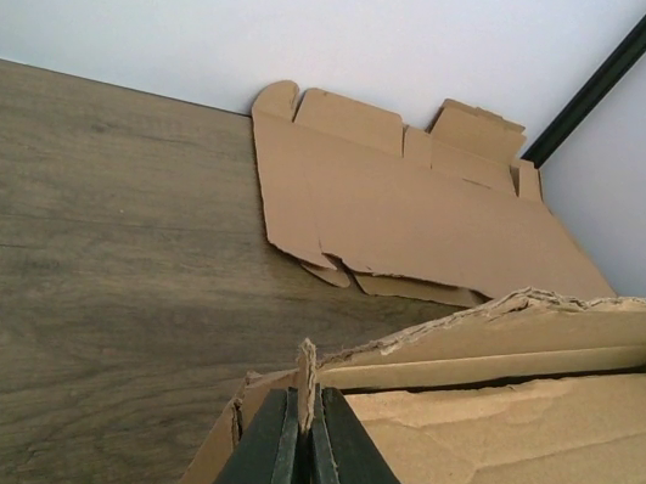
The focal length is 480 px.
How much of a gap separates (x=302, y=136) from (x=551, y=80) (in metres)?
0.467

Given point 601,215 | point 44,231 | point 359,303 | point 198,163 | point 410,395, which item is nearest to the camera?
point 410,395

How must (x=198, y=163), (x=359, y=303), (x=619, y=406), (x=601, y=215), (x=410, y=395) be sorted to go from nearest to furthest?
1. (x=410, y=395)
2. (x=619, y=406)
3. (x=359, y=303)
4. (x=198, y=163)
5. (x=601, y=215)

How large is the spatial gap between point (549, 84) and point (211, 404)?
774 millimetres

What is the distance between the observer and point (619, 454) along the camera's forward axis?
0.587 ft

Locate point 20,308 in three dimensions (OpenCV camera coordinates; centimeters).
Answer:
(-19.7, 4.3, 29.9)

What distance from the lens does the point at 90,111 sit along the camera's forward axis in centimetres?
47.9

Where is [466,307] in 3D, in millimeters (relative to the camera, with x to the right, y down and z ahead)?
(156, 71, 525)

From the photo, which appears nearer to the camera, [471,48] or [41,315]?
[41,315]

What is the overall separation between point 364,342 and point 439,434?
0.877ft

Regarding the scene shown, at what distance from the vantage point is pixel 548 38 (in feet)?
2.436

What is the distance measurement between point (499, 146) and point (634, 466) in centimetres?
72.1

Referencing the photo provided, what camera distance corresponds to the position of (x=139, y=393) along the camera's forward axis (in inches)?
11.65

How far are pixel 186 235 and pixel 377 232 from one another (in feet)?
0.738

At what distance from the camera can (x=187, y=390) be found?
312 mm

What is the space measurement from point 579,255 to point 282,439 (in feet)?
2.645

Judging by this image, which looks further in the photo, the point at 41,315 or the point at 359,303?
the point at 359,303

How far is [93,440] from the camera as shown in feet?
0.866

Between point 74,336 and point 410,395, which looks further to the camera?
point 74,336

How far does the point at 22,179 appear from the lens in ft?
1.231

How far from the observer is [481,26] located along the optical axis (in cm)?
68.7

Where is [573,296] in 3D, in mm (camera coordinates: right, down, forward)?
(338, 73, 655)

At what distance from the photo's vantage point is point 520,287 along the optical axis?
0.607 meters
